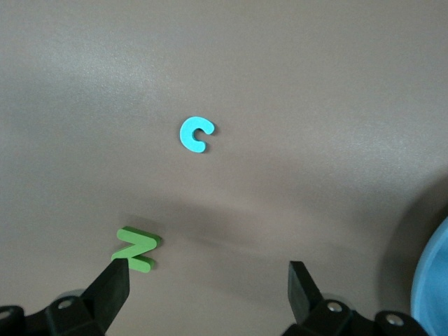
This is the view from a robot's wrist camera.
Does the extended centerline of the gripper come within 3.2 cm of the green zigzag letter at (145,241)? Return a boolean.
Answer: false
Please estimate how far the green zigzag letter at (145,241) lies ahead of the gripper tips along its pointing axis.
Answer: 42 mm forward.
